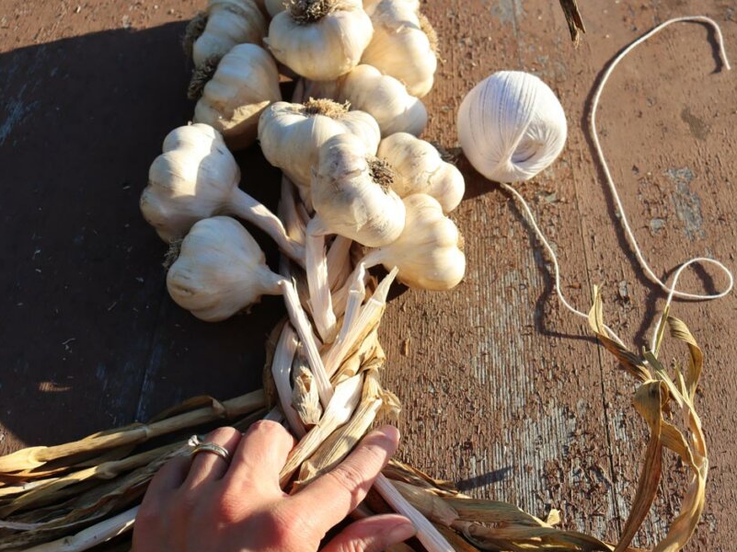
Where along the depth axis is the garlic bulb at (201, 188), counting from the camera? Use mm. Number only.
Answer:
539
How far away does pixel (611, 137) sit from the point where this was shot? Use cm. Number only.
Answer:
63.9
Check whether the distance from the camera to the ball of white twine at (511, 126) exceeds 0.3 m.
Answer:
yes
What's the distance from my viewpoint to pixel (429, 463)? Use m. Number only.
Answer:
0.513
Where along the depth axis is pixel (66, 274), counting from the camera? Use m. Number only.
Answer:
0.566
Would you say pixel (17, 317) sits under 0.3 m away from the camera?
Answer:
no
